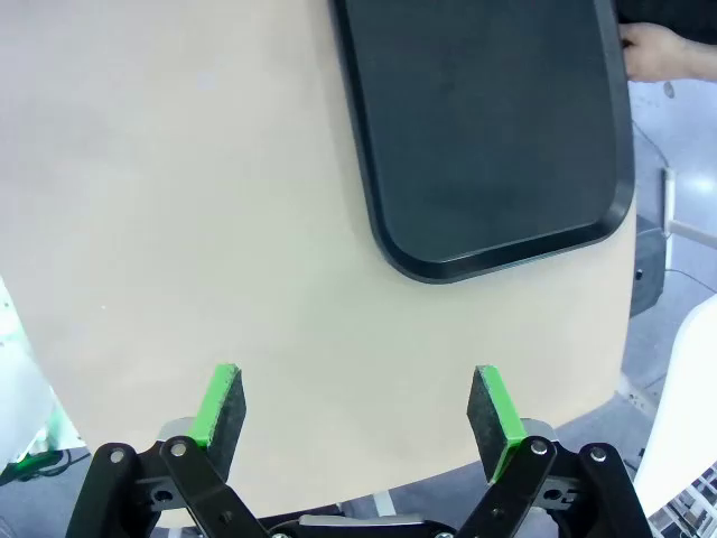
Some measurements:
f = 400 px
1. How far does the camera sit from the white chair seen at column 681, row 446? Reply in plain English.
The white chair seen at column 681, row 446 is at a depth of 57.6 centimetres.
